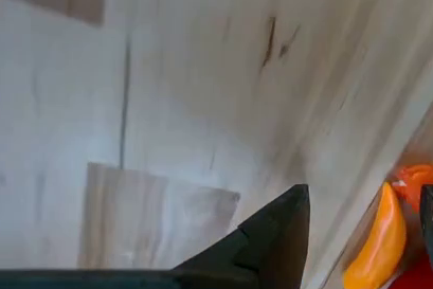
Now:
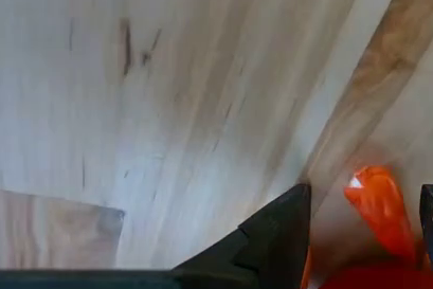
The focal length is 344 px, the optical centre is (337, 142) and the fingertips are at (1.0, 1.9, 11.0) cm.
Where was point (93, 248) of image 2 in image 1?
[208, 229]
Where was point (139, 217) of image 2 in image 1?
[250, 201]
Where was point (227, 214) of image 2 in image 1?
[327, 199]
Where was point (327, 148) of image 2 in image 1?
[425, 135]
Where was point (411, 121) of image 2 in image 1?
out of view
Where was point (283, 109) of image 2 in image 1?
[391, 96]
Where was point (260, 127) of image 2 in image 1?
[369, 115]
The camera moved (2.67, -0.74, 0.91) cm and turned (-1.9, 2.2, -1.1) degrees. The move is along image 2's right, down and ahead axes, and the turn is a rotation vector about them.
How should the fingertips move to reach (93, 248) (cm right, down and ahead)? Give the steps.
Match in image 1: (208, 229)
Lens distortion: small
With the camera's turn undone = (208, 229) rotated by (1.9, -2.2, 1.1) degrees = (192, 216)
Disparity in x = 192 - 93 = 99 px
Pixels from centre = 192 - 337 = -145 px
Depth = (focal length · move right - pixels from centre · move ahead) / disparity = (344 · 2.67 - (-145) · 0.91) / 99 = (918.48 - (-131.95)) / 99 = 1050.43 / 99 = 10.6 cm
Right of the camera = (x - centre x) · depth / focal length = (93 - 337) · 10.6 / 344 = -7.5 cm
Down from the camera = (y - centre y) · depth / focal length = (248 - 142) · 10.6 / 344 = 3.3 cm
From the fingertips = (right, down, depth) - fingertips = (-7.5, 3.3, 10.6) - (1.0, 1.9, 11.0) = (-8.5, 1.4, -0.4) cm
Between the fingers? no
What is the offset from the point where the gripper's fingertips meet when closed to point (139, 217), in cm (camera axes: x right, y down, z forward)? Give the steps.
Match in image 1: (250, 201)
Lens distortion: small
With the camera's turn undone = (250, 201) rotated by (1.9, -2.2, 1.1) degrees = (235, 188)
Disparity in x = 235 - 139 = 96 px
Pixels from centre = 235 - 337 = -102 px
Depth = (focal length · move right - pixels from centre · move ahead) / disparity = (344 · 2.67 - (-102) · 0.91) / 96 = (918.48 - (-92.82)) / 96 = 1011.3 / 96 = 10.5 cm
Right of the camera = (x - centre x) · depth / focal length = (139 - 337) · 10.5 / 344 = -6.0 cm
Down from the camera = (y - centre y) · depth / focal length = (217 - 142) · 10.5 / 344 = 2.3 cm
From the fingertips = (right, down, depth) - fingertips = (-6.0, 2.3, 10.5) - (1.0, 1.9, 11.0) = (-7.0, 0.4, -0.5) cm
Between the fingers? no
